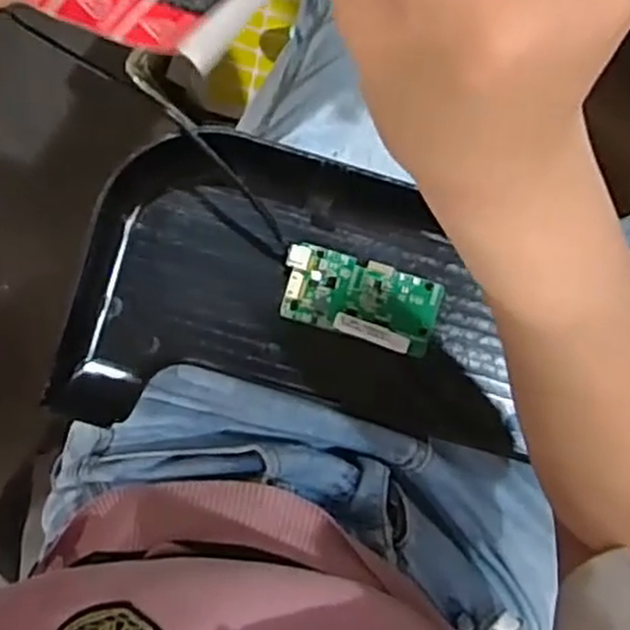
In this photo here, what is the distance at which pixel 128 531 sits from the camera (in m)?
0.413

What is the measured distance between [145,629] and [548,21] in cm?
23.4

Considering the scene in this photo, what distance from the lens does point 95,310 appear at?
463mm

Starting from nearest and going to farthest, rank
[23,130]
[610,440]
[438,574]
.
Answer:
[610,440] → [438,574] → [23,130]

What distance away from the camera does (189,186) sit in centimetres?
47.2

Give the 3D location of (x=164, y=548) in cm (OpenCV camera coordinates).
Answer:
(-8.0, 12.4, 40.2)

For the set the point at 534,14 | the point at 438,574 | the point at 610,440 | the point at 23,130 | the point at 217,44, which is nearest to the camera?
the point at 534,14

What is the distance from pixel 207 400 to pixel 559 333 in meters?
0.255

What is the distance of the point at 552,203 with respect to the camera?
0.783 feet

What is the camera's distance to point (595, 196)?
0.251 meters

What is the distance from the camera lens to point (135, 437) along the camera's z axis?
1.518 feet

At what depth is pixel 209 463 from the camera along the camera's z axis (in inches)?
17.34

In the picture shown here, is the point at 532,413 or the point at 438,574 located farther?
the point at 438,574

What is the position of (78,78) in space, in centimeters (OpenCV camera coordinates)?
(-31.9, -31.8, 102.4)

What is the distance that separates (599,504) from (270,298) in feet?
0.760

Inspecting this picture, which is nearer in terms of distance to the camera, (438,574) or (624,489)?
(624,489)

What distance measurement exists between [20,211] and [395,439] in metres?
0.770

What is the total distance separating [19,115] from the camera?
3.383 ft

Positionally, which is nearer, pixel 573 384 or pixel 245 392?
pixel 573 384

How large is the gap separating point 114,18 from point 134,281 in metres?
0.243

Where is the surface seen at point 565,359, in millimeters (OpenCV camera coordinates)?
(90, 16, 281)

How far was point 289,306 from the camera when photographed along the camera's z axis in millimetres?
478

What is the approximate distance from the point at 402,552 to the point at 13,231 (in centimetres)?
80.7
